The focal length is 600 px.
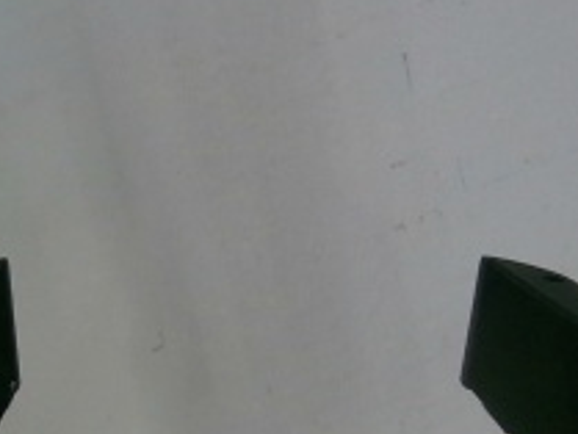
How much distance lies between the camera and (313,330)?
0.866ft

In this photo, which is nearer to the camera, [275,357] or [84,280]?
[84,280]

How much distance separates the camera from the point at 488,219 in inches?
11.30

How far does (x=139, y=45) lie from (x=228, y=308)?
11.2cm

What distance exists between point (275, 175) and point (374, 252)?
0.185 ft

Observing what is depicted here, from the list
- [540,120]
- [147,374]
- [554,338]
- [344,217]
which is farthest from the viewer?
[540,120]

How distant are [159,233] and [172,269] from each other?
16 mm

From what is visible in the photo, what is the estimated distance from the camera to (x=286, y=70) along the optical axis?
252 millimetres

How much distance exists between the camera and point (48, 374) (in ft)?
0.75

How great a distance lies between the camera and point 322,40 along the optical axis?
0.839 feet

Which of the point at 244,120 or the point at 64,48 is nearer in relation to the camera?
the point at 64,48

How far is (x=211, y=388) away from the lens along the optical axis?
251 millimetres

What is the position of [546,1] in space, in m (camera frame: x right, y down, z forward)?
(0.108, -0.092, 0.287)

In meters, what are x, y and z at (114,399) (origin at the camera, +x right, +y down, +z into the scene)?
(-0.072, 0.076, 0.238)

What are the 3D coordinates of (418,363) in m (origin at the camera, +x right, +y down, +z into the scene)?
(0.058, 0.067, 0.282)

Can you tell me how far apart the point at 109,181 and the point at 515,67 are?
183 millimetres

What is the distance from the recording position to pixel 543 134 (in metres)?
0.29

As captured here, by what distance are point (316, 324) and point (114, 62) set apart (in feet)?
0.45

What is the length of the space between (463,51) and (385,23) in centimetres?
3.7

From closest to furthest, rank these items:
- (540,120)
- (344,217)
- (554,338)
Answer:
(554,338), (344,217), (540,120)

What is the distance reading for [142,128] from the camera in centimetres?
23.4

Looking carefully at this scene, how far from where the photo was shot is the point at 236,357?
0.25 metres
